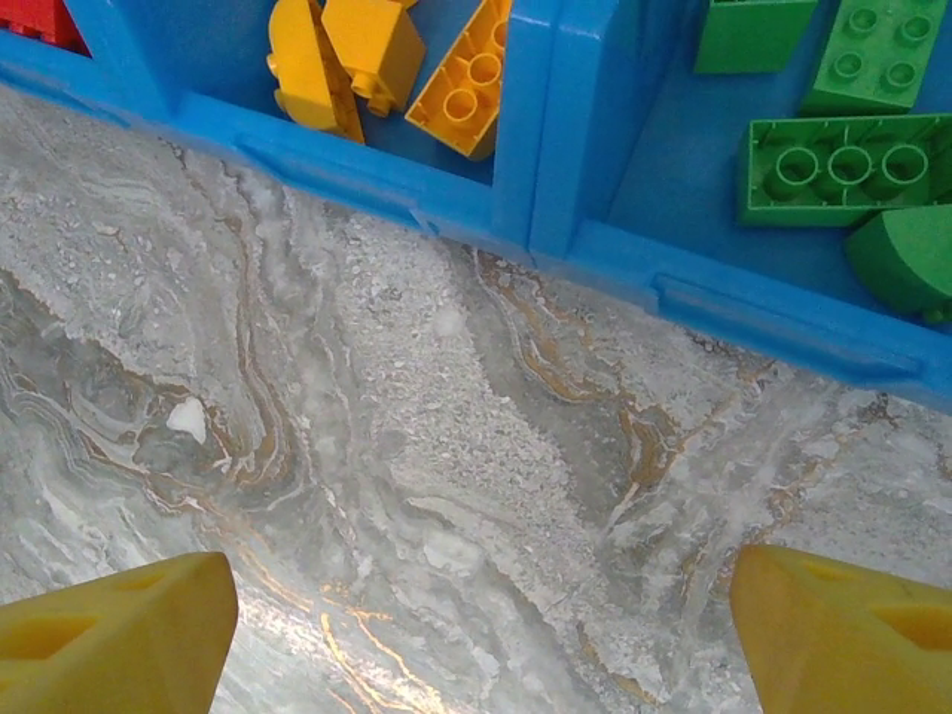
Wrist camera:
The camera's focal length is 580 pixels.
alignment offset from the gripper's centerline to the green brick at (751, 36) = Right: 0.09 m, then up: 0.09 m.
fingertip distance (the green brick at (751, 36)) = 0.20 m.
